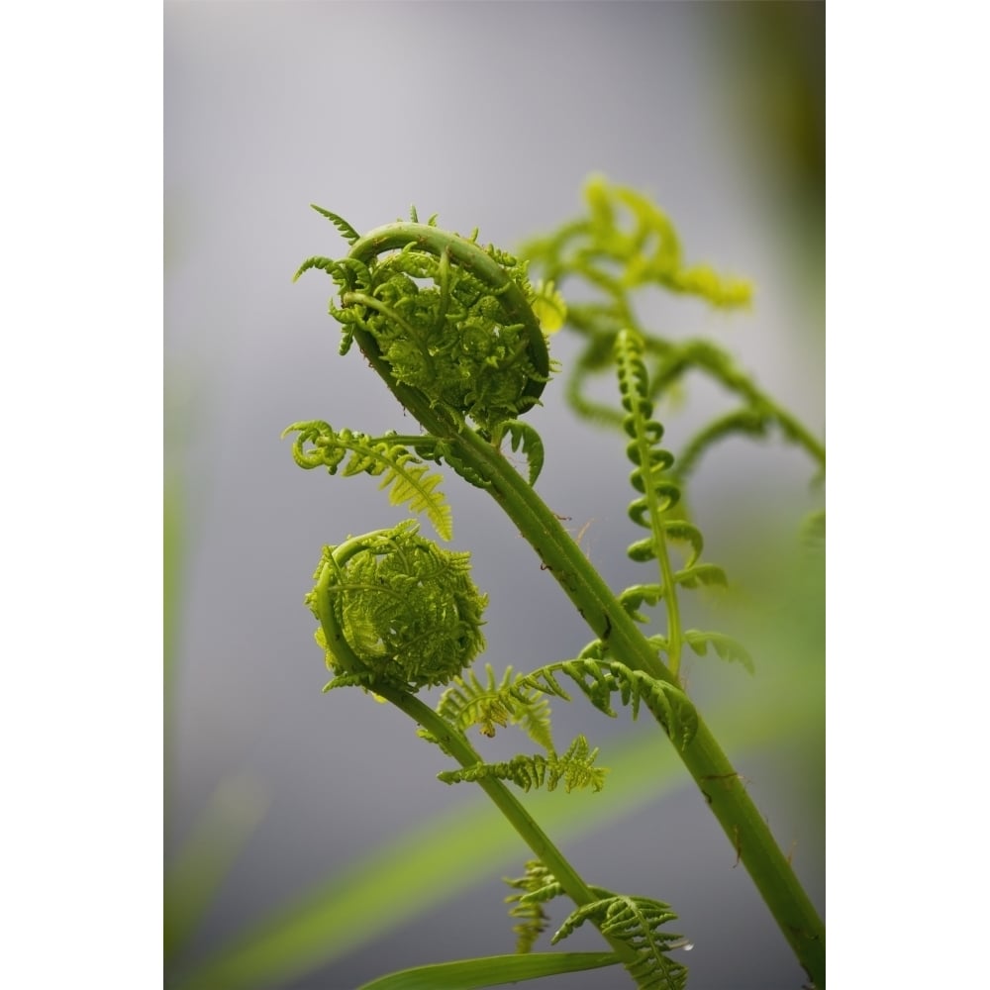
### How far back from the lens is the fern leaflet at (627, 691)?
Roughly 36.6 centimeters

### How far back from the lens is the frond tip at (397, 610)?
Roughly 36.6 centimeters

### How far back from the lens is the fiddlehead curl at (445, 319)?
Roughly 35.8 centimeters

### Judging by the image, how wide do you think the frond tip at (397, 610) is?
Roughly 3.5 centimeters

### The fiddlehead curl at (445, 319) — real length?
Roughly 5.4 centimeters

